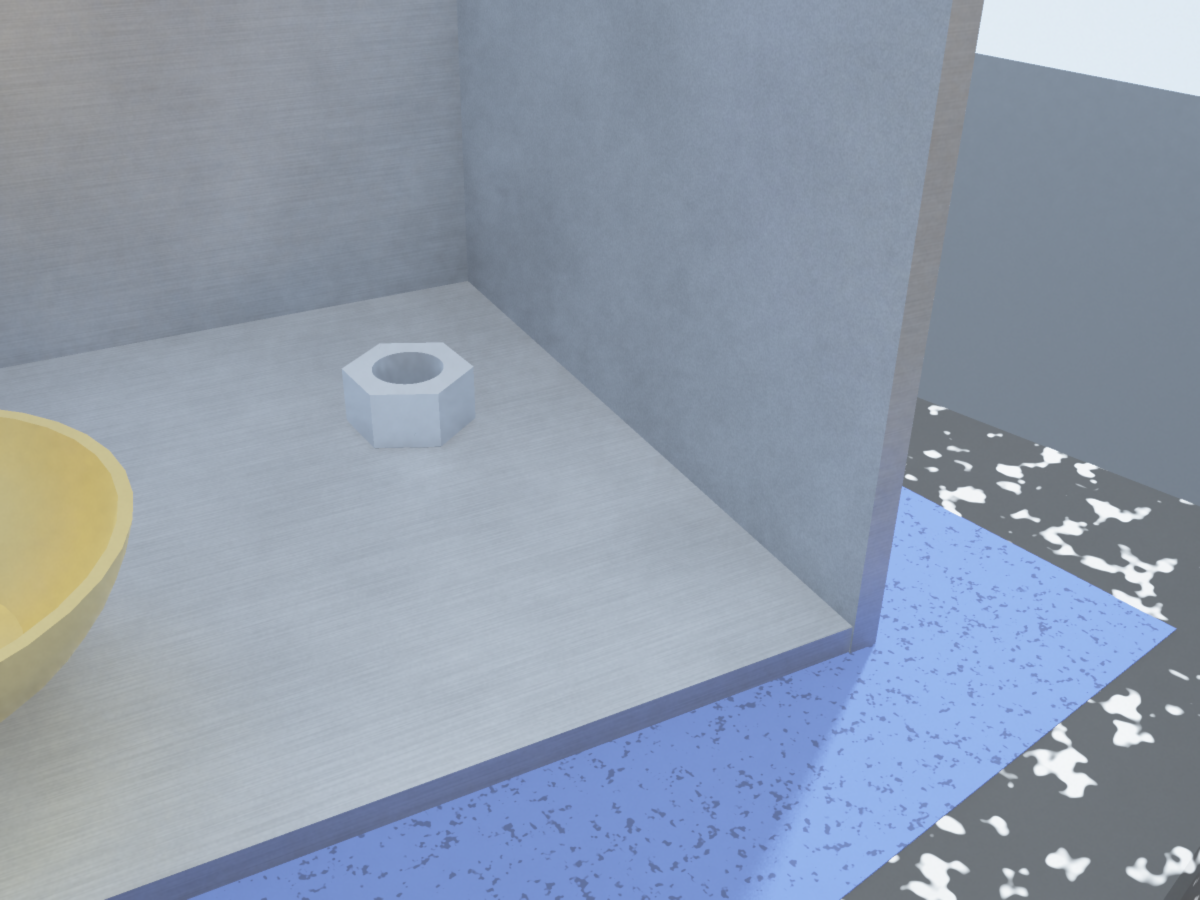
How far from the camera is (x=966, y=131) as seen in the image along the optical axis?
153.97 inches

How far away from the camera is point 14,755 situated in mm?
241

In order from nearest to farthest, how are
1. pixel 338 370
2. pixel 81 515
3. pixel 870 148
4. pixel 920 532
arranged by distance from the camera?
pixel 870 148
pixel 81 515
pixel 920 532
pixel 338 370

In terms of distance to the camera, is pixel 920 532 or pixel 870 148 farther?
pixel 920 532

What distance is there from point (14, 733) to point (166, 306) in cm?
18.4

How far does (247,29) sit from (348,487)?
0.487 feet

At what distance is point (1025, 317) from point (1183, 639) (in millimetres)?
2550

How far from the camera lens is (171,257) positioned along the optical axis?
0.391m

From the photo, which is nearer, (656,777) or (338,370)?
(656,777)

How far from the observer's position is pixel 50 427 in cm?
27.9

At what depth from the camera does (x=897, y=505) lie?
0.873 ft

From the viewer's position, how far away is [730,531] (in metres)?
0.311

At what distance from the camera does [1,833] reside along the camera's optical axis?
0.735 ft

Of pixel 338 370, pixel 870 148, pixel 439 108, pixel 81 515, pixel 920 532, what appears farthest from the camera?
pixel 439 108

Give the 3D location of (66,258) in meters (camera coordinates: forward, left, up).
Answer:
(0.375, 0.162, 0.058)

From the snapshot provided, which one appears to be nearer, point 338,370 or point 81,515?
point 81,515

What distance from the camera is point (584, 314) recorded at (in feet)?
1.201

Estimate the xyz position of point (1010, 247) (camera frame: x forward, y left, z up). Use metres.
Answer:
(3.050, -1.016, 0.501)

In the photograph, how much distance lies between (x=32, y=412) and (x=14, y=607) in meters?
0.103

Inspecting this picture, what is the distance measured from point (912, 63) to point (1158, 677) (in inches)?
5.93

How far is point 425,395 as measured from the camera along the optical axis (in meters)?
0.336

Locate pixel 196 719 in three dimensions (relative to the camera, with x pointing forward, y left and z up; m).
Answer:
(0.250, 0.082, -0.055)

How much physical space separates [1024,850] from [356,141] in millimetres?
292
